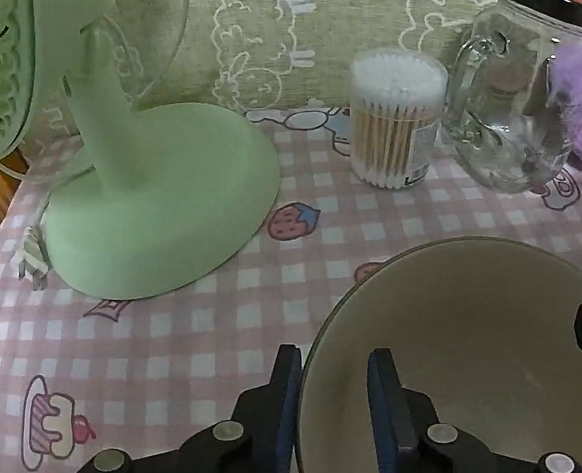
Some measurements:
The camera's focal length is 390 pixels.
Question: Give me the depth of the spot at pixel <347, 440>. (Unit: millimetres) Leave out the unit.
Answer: 109

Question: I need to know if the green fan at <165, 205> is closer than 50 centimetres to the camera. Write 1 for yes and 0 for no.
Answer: 1

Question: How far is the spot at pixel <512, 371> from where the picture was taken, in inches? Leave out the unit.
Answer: 5.3

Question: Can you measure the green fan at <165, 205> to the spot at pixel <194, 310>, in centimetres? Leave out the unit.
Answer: 6.6

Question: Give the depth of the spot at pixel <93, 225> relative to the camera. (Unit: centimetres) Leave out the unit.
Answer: 22.2

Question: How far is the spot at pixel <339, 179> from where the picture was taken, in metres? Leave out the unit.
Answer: 0.254

